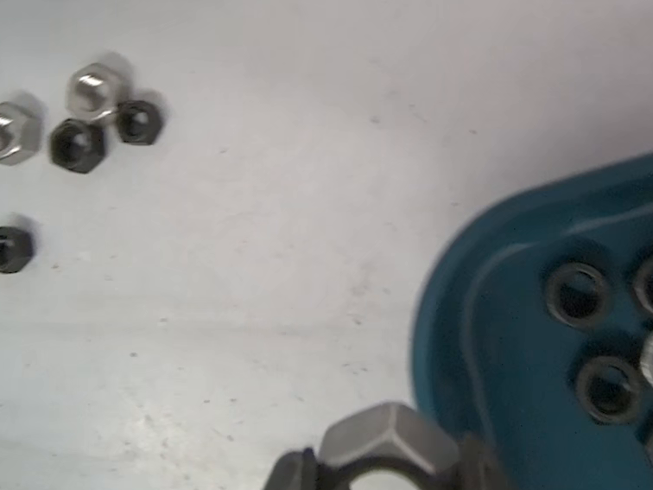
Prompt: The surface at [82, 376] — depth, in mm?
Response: approximately 278 mm

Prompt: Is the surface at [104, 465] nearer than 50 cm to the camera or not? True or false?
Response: true

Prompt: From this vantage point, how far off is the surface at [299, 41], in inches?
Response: approximately 9.9 in

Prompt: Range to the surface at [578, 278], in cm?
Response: approximately 21.7 cm

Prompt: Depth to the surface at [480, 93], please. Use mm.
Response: approximately 233 mm

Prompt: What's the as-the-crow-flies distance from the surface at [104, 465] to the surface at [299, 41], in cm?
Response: approximately 18.8 cm

